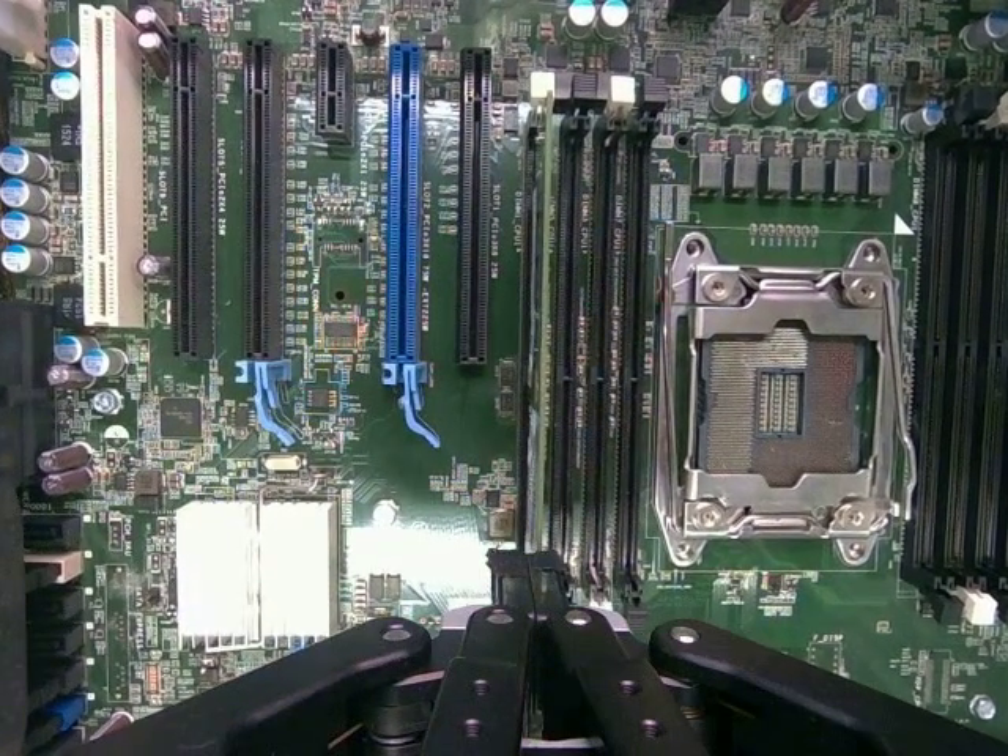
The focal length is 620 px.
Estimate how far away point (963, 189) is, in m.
0.189
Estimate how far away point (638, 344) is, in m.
0.188
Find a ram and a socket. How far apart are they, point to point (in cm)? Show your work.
Ram: at (545, 315), depth ≈ 18.7 cm
Socket: at (780, 396), depth ≈ 19.1 cm
Gap in the image plane ≈ 7.7 cm
Depth gap = 19.1 - 18.7 = 0.4 cm
Total distance = √(gap in the image plane² + depth gap²) = √(7.7² + 0.4²) = 7.7 cm
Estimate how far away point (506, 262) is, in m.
0.187
